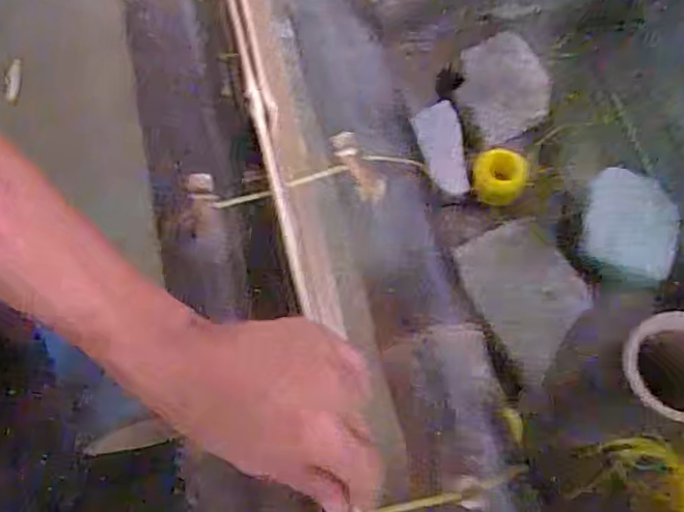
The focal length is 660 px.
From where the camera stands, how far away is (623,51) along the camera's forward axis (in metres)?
1.315

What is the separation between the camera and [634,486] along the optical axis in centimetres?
68.5

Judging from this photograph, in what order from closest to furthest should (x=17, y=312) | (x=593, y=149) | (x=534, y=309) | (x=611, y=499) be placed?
1. (x=17, y=312)
2. (x=611, y=499)
3. (x=534, y=309)
4. (x=593, y=149)

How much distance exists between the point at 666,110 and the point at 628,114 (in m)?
0.068

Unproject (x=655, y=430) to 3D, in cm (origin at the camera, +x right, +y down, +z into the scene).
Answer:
(32.6, 18.2, 68.7)

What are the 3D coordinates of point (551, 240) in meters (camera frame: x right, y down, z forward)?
(0.402, -0.029, 1.265)

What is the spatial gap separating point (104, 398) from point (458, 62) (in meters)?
1.250

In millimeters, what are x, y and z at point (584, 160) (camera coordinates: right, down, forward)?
(493, -195, 1339)

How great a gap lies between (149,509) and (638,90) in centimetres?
129.3

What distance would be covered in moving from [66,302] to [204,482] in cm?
10.7

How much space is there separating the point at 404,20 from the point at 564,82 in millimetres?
356

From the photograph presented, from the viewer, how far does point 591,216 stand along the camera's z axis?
126.3cm

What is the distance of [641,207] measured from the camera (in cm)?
125.4

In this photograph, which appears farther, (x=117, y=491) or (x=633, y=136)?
(x=633, y=136)

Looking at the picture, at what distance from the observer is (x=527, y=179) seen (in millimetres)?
1315

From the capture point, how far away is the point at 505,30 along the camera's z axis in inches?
55.21

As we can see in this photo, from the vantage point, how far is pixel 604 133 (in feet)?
4.378

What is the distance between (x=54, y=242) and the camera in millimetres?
303

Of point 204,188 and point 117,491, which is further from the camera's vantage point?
point 204,188

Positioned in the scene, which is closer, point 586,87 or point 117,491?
point 117,491

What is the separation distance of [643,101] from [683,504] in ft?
2.874

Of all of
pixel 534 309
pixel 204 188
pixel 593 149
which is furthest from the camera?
pixel 593 149

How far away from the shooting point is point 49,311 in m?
0.301
